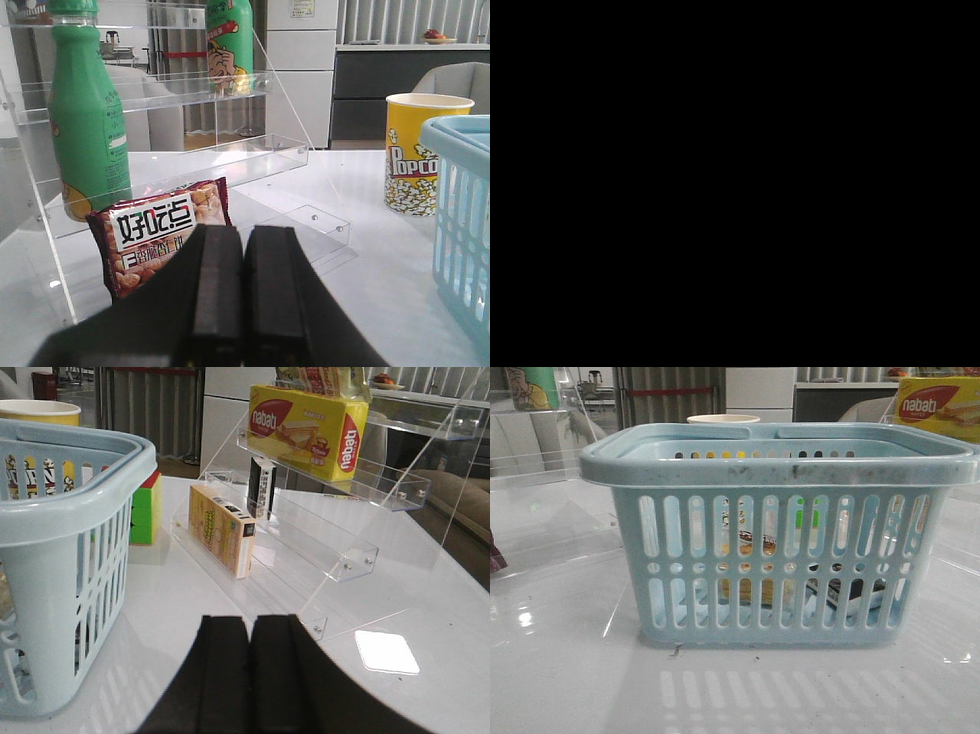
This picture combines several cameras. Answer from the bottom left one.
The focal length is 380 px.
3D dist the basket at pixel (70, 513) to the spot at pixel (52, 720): 7 inches
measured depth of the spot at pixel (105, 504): 9 inches
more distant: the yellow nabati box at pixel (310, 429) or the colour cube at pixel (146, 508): The colour cube
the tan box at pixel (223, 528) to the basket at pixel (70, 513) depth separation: 12 inches
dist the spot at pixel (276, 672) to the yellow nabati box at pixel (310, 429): 17 inches
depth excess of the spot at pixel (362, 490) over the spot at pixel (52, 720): 6 inches
